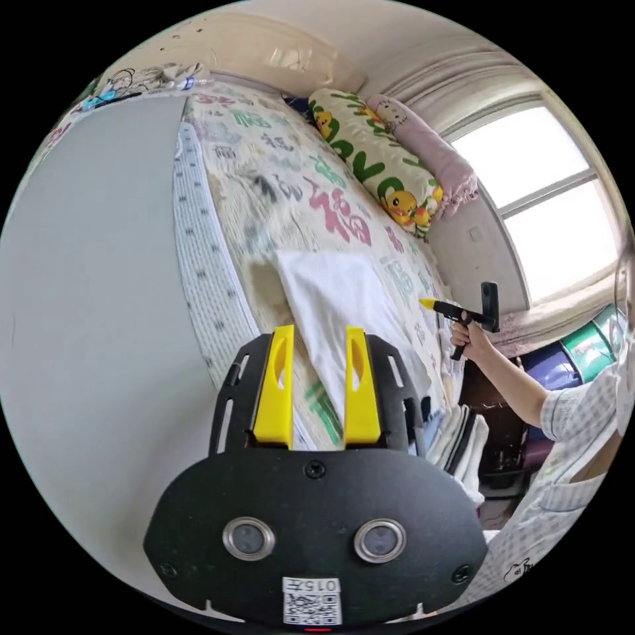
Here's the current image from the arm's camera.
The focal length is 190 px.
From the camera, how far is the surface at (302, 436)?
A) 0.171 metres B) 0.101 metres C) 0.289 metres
C)
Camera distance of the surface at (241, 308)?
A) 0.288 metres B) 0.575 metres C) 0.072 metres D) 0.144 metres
A)
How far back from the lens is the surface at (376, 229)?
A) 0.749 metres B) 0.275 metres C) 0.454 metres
A)
